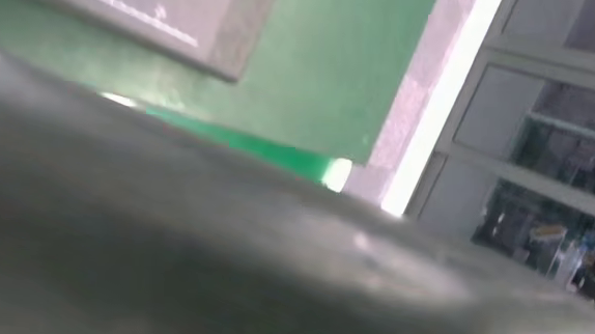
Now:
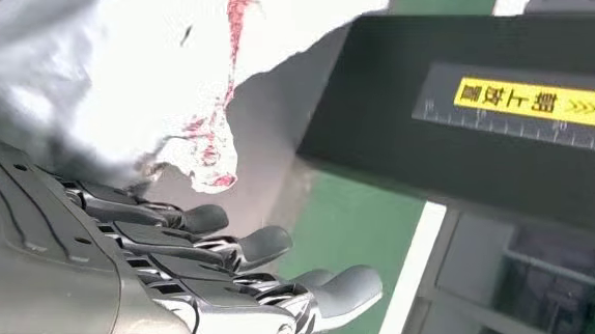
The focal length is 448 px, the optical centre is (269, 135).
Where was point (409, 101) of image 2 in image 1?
out of view
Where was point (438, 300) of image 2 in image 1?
[455, 154]
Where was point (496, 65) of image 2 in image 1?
out of view
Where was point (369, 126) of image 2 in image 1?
out of view
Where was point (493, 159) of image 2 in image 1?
out of view
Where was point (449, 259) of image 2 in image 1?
[471, 119]
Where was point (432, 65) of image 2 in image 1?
out of view
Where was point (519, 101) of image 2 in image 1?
out of view
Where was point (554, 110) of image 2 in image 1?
out of view
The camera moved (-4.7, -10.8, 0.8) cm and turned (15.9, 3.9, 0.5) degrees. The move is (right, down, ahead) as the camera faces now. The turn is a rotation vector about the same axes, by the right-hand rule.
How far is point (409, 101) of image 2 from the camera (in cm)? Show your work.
Match in image 1: out of view, so can't triangulate
Depth ≈ 36.8 cm
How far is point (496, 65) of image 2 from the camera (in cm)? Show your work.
Match in image 1: out of view, so can't triangulate
Depth ≈ 33.9 cm
